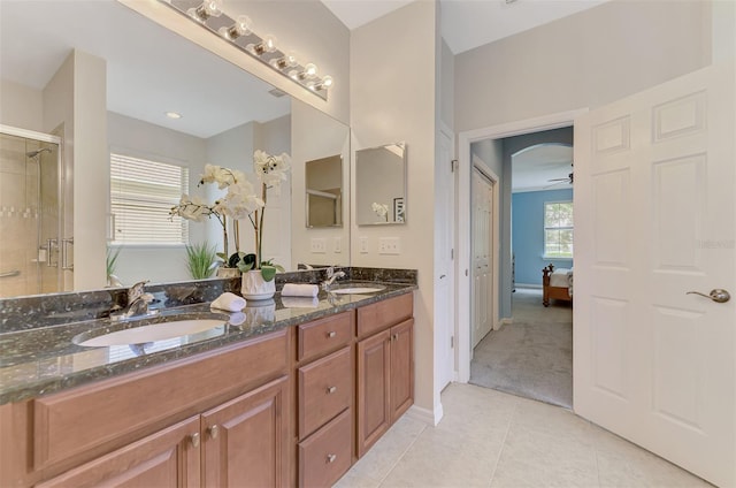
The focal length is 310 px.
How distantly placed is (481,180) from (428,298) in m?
2.13

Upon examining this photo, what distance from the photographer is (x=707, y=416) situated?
157 centimetres

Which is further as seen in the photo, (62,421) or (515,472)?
(515,472)

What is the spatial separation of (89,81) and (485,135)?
2490 mm

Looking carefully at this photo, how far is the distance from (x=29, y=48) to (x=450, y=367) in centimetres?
291

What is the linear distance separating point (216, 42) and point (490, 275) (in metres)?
3.70

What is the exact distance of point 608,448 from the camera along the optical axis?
1797 millimetres

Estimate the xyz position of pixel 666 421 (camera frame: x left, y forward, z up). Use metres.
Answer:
(-1.64, 1.71, -0.98)

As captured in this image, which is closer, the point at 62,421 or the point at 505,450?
the point at 62,421

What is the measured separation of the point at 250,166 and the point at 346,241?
93 cm

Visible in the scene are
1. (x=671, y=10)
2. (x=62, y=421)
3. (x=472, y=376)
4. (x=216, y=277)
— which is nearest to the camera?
(x=62, y=421)

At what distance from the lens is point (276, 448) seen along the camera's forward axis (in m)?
1.12

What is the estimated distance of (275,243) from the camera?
6.20ft

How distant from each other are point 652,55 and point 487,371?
102 inches

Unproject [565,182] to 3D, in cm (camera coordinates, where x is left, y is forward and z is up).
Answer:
(-457, 722, 142)

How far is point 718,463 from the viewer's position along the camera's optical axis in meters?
1.52

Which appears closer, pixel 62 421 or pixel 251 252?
pixel 62 421

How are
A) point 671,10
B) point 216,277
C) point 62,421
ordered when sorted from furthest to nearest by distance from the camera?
1. point 671,10
2. point 216,277
3. point 62,421

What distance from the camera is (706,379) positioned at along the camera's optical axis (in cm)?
158

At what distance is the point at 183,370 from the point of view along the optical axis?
2.77 feet

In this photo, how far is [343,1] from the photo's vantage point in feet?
7.02

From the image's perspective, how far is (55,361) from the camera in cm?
72

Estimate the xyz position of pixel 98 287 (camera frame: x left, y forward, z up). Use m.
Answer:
(1.00, 1.16, -0.16)
